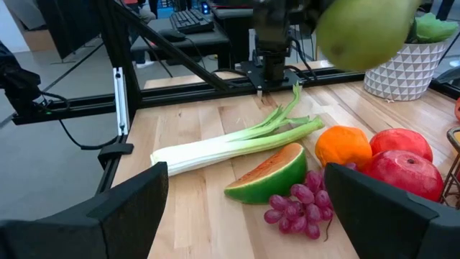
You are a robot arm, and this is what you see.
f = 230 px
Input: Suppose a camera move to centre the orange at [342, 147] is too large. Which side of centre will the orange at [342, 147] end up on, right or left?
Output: left
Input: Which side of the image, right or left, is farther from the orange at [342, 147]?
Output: left
